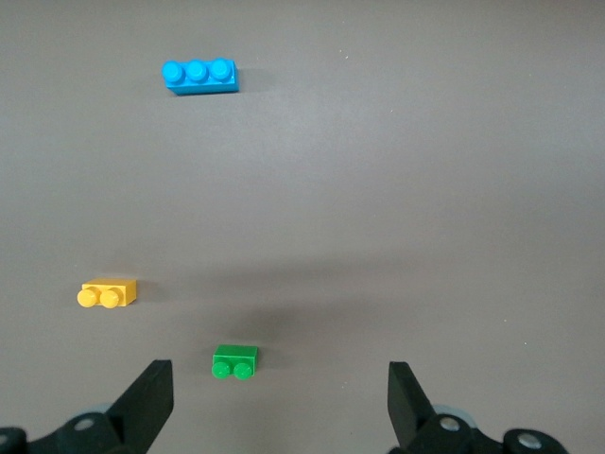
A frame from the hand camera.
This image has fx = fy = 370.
Measured across, the green brick at <234, 361> comes to 6.4 centimeters.
The green brick at <234, 361> and the yellow block at <107, 296> are 20.4 centimeters apart.
